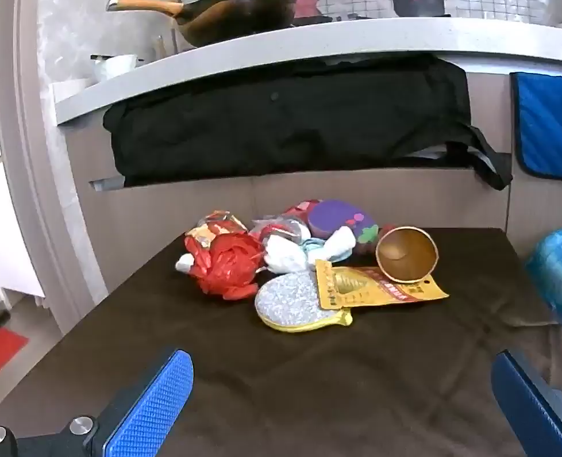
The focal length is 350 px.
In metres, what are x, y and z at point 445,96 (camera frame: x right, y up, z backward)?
(0.235, 0.201, -0.457)

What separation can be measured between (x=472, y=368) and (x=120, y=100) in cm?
72.1

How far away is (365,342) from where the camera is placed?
319 mm

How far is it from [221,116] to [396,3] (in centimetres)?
72.1

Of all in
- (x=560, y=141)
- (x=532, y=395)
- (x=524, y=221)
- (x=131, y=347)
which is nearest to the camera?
(x=532, y=395)

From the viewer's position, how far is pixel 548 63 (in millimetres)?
387

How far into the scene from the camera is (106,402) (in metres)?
0.283

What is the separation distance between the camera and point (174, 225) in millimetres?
718

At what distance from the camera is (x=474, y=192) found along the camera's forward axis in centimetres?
50.3

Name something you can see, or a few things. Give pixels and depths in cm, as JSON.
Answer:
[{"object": "brown cloth", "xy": [341, 403], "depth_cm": 25.5}, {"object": "wok", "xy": [237, 15], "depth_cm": 70.4}]

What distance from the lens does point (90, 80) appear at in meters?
0.786

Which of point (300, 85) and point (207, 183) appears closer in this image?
point (300, 85)

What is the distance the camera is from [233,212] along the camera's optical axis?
0.660 metres

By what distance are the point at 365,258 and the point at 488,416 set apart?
294mm

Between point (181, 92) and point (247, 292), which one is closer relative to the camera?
point (247, 292)

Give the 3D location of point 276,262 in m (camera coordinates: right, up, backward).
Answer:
(-0.006, -0.042, -0.444)

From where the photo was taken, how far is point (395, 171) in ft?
1.765

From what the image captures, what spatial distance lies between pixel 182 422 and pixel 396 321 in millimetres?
231
